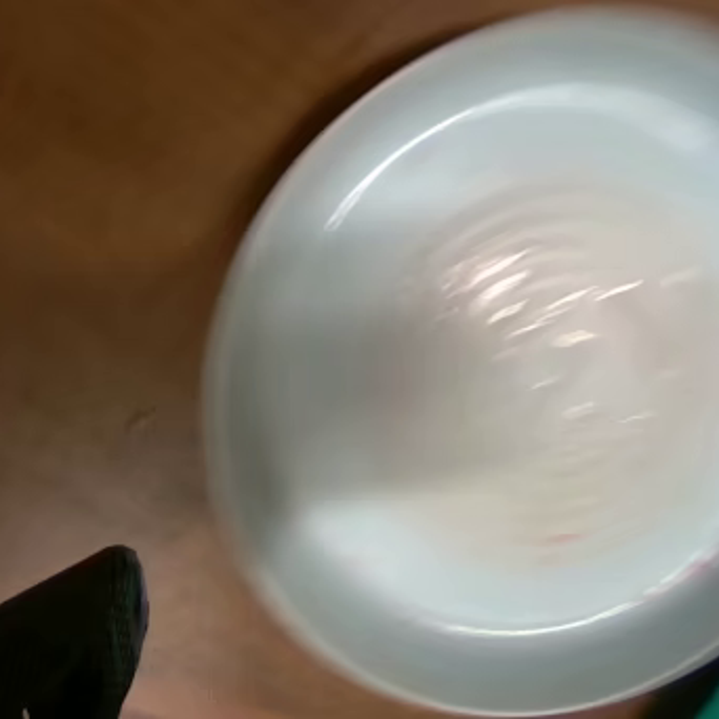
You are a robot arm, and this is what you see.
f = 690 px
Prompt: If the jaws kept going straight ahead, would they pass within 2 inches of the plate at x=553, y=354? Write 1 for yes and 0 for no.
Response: 1

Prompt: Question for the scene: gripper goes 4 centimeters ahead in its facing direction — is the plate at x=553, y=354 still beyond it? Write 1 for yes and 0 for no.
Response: 1

